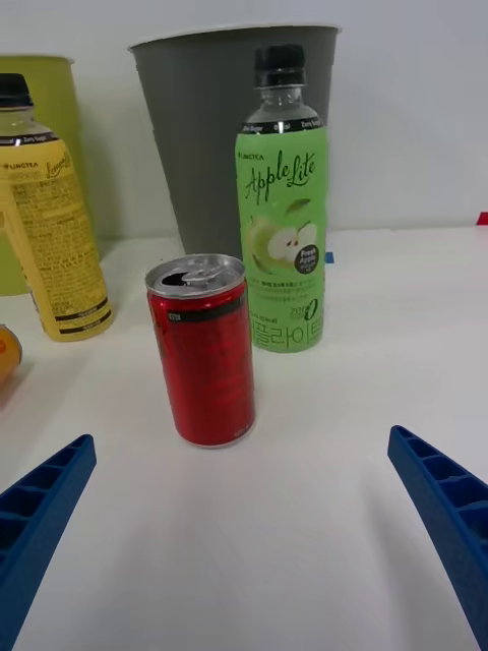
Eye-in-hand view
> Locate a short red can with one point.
(x=201, y=351)
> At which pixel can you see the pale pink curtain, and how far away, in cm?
I'd need a view that shows the pale pink curtain, and this one doesn't.
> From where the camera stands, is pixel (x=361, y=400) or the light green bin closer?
pixel (x=361, y=400)
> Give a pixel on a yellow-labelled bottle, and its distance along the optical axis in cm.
(x=46, y=223), 30.4 cm
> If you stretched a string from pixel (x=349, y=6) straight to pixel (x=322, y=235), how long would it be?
34.4 cm
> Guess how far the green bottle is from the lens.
26.0 cm
